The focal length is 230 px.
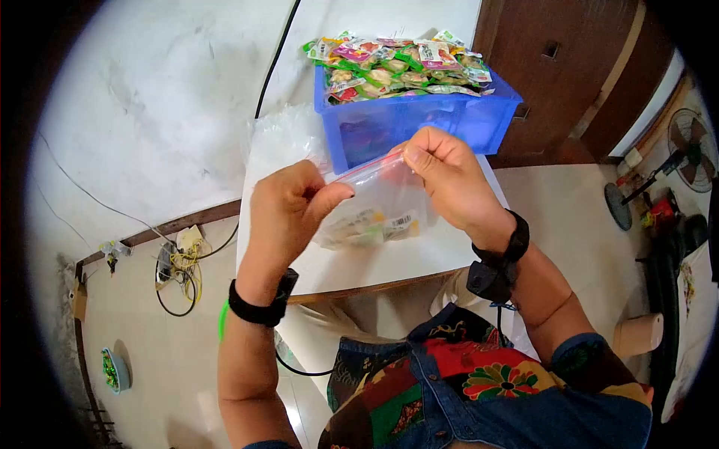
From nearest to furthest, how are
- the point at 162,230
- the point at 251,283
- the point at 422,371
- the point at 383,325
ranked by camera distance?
the point at 251,283 → the point at 422,371 → the point at 383,325 → the point at 162,230

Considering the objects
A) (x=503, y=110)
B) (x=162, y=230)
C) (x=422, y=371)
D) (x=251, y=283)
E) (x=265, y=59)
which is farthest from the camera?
(x=162, y=230)

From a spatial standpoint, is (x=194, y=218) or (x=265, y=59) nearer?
(x=265, y=59)

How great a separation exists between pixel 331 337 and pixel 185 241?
1.088 m

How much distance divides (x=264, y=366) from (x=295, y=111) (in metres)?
0.541

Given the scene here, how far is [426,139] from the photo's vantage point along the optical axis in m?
0.201

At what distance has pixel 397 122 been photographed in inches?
16.08

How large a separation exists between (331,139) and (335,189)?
0.239m

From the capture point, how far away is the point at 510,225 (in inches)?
7.95

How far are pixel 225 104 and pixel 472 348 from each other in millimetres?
847

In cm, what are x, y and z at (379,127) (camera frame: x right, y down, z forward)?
(0.5, -19.4, 40.9)

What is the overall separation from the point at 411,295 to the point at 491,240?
71.3 centimetres

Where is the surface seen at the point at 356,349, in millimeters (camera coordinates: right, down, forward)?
(-42, 243, 424)

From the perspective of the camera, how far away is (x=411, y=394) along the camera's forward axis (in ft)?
0.711

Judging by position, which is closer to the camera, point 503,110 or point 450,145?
point 450,145

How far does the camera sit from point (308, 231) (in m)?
0.202

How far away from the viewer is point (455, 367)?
0.785ft

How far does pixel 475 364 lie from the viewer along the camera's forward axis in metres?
0.233

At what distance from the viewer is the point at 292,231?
0.188m

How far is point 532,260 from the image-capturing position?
22.4 centimetres

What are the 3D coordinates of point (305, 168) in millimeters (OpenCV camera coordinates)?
(-60, -52, 183)

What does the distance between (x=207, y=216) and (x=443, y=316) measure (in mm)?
1174

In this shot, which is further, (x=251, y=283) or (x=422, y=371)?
(x=422, y=371)
